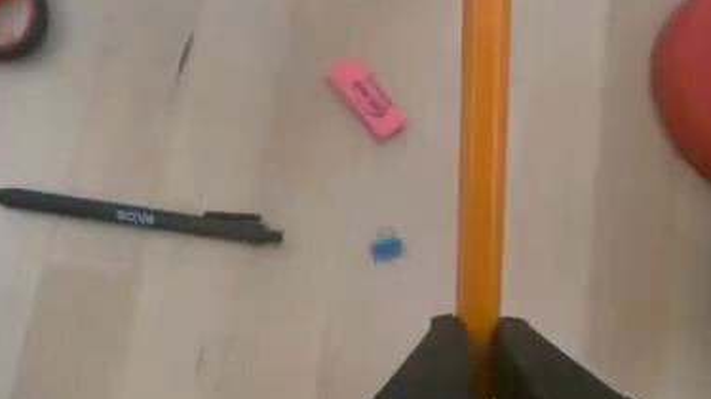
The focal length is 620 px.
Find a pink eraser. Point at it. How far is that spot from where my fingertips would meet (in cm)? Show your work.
Where the fingertips would meet: at (464, 348), depth ≈ 10.9 cm
Pink eraser: at (350, 76), depth ≈ 32.9 cm
Ahead = object depth − fingertip depth = 32.9 − 10.9 = 22.0 cm
Right of the fingertips ≈ -3.9 cm
Down from the fingertips ≈ -10.7 cm
Total distance = √(ahead² + right² + down²) = √(22.0² + (-3.9)² + (-10.7)²) = 24.8 cm
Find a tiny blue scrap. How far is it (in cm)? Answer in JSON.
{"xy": [388, 246], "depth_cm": 32.2}
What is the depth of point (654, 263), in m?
0.346
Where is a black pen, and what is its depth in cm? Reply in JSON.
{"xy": [227, 227], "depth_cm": 30.5}
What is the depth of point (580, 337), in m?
0.331
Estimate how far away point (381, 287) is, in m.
0.318
